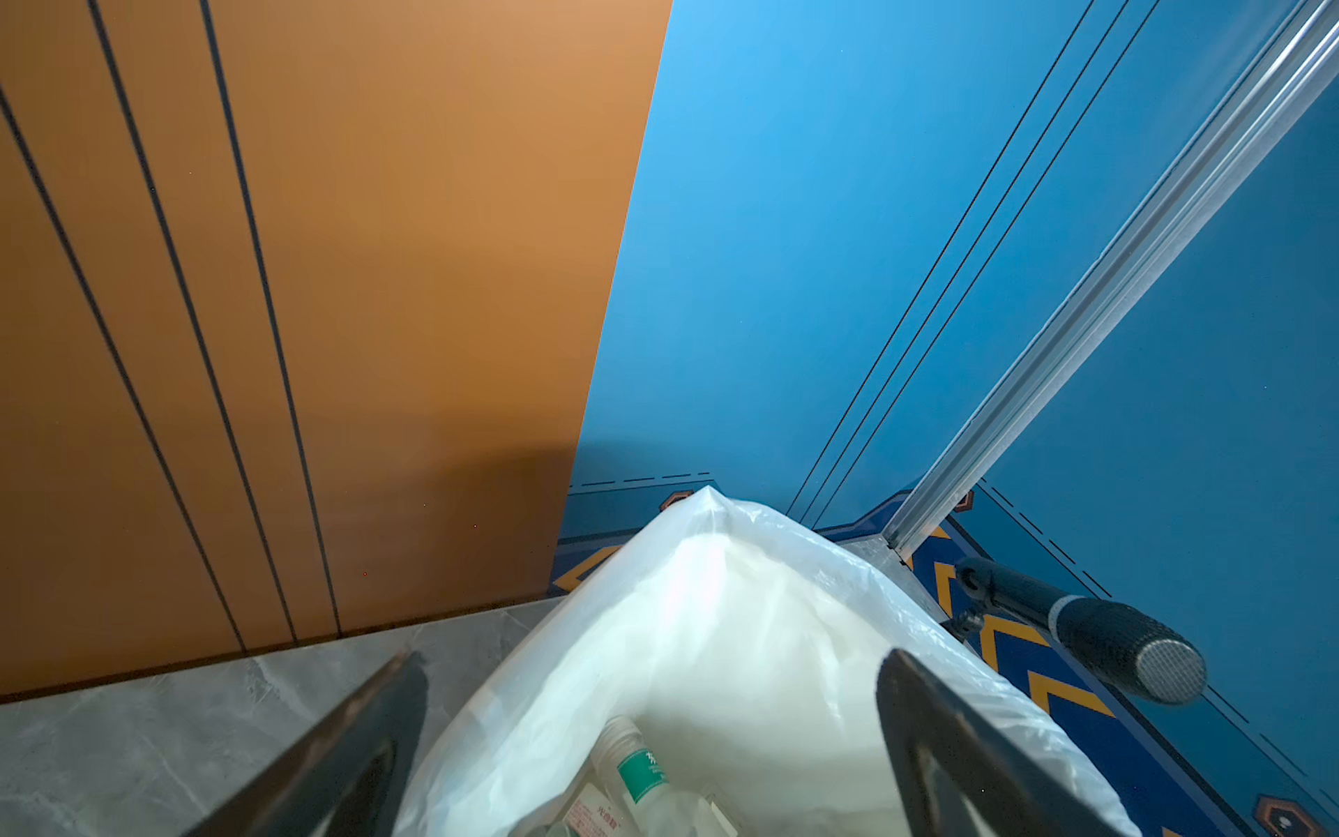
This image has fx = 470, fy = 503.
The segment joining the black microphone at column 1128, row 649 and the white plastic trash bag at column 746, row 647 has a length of 21 centimeters.
